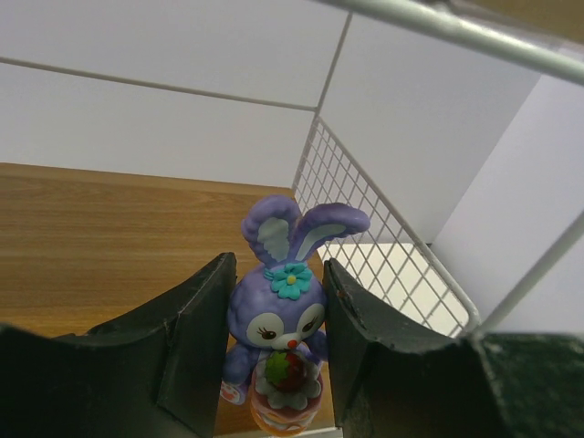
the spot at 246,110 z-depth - 19 inches
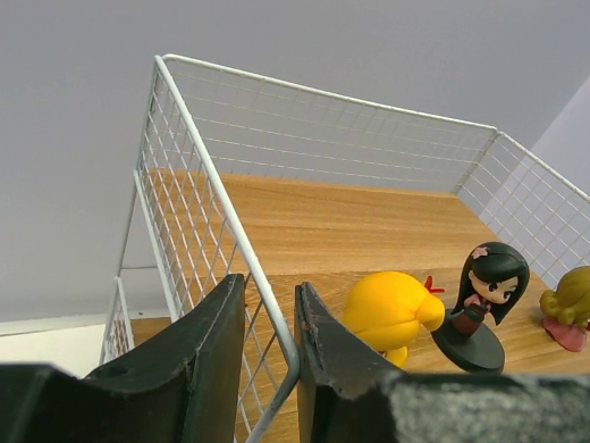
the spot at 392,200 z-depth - 14 inches
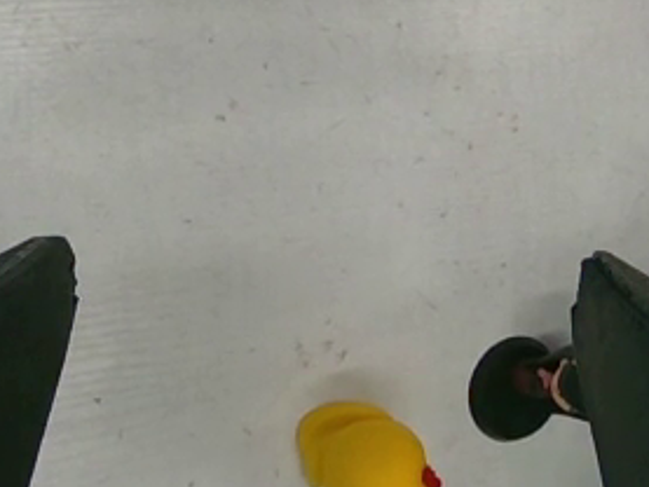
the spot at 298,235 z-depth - 14 inches
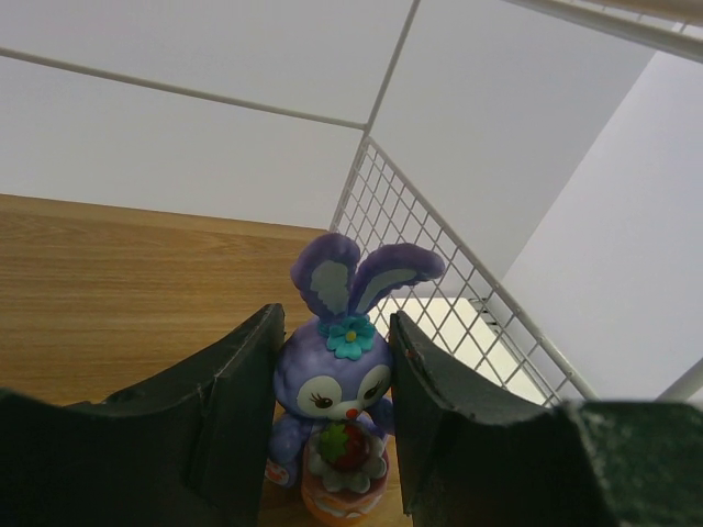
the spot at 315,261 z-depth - 4 inches
